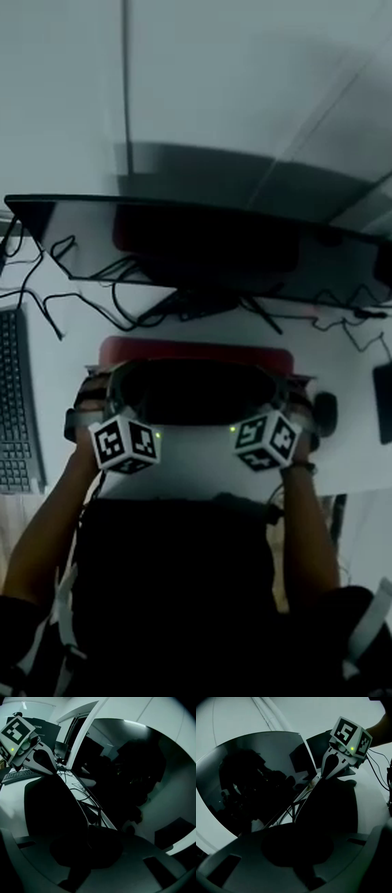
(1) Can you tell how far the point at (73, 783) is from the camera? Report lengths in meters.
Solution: 0.453m.
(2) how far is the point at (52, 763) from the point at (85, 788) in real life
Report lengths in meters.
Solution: 0.192m.
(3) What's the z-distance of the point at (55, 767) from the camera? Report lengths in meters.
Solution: 0.145m.
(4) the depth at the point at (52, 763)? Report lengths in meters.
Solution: 0.132m.
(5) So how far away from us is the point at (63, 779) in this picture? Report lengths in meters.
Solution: 0.415m.
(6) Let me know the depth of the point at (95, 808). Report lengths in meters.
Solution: 0.353m.
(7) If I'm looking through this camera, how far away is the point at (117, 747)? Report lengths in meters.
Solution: 0.170m.
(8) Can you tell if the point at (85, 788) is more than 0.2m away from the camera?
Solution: Yes.
